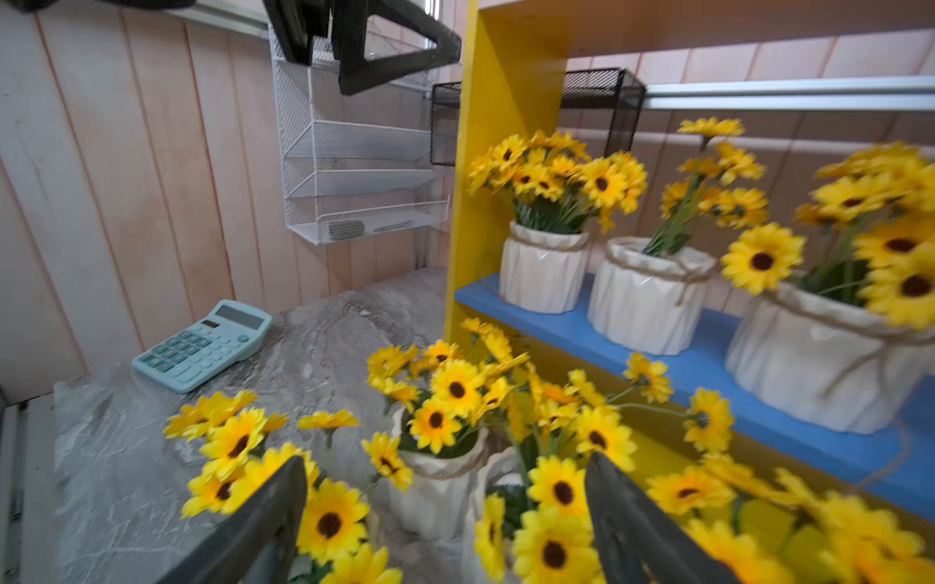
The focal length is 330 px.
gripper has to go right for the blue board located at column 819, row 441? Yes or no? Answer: Yes
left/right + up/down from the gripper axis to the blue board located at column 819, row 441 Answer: Right by 9.6 in / down by 3.7 in
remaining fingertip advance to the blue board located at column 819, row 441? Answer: About 3.6 in
